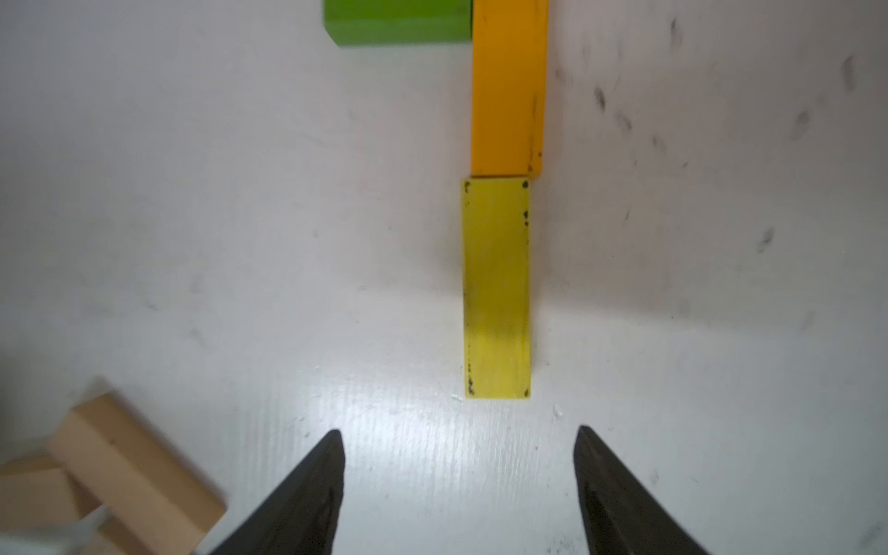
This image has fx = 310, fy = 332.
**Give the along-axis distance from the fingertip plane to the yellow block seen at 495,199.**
5.5 cm

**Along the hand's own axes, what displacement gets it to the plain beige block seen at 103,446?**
16.9 cm left, 5.0 cm down and 3.7 cm forward

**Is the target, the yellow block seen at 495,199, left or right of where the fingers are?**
right

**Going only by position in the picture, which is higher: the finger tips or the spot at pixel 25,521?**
the finger tips

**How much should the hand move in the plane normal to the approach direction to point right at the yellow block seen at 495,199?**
1.7 cm right and 5.8 cm up

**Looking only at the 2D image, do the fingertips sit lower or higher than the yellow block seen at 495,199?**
lower

